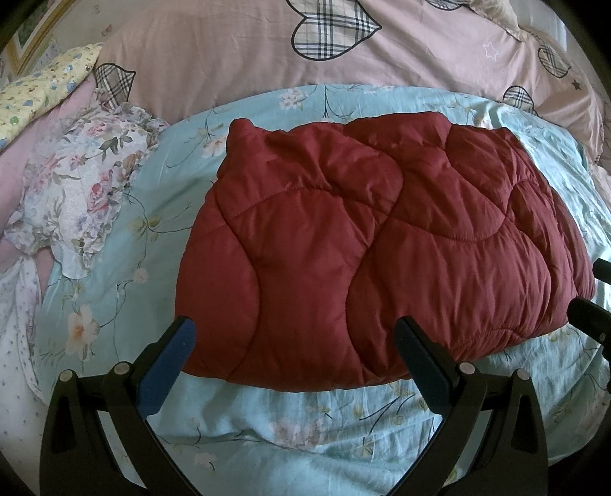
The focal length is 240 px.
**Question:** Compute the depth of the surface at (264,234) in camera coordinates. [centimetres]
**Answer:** 19.0

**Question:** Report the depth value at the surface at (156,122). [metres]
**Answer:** 0.479

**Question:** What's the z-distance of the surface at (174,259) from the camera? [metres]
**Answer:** 0.306

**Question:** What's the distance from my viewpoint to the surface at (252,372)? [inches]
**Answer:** 6.1

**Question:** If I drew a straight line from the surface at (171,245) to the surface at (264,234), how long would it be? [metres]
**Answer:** 0.207

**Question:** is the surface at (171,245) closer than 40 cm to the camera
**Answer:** Yep

